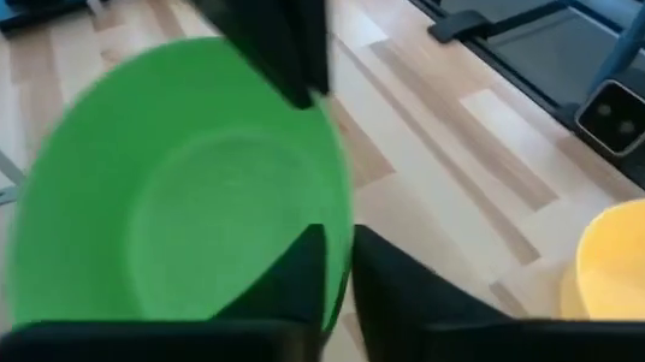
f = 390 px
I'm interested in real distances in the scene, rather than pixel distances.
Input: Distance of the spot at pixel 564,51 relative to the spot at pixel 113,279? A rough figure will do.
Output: 1930 mm.
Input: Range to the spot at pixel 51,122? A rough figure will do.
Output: 331 mm.
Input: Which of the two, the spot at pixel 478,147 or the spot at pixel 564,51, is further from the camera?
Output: The spot at pixel 564,51.
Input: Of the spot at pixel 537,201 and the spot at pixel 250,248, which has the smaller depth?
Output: The spot at pixel 250,248.
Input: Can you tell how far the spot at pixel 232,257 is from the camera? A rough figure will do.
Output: 145 mm.
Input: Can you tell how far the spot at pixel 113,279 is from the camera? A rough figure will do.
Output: 144 mm.
